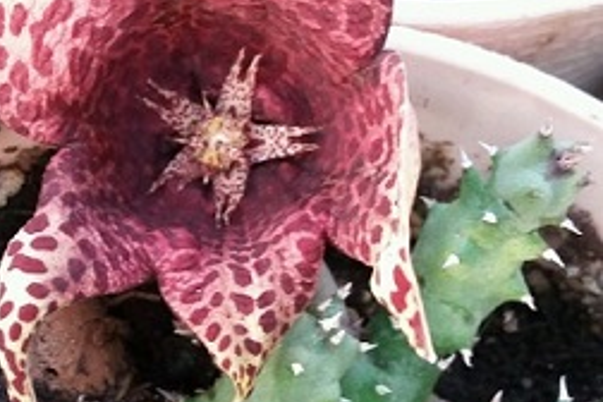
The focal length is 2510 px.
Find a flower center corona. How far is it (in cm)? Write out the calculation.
Position in the image: (223, 137)
Edge pixels: (154, 183), (314, 128)
Span in pixels = sqrt((314 - 154)^2 + (183 - 128)^2) = 169 px
Actual span: about 1.5 cm
Distance from the camera = focal length * actual span / span in pixels = 2510 * 1.5 / 169 = 22.3 cm
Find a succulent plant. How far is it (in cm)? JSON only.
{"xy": [458, 283], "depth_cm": 22.4}
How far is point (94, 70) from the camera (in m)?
0.21
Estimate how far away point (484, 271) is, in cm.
22.3
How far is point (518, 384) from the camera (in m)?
0.26
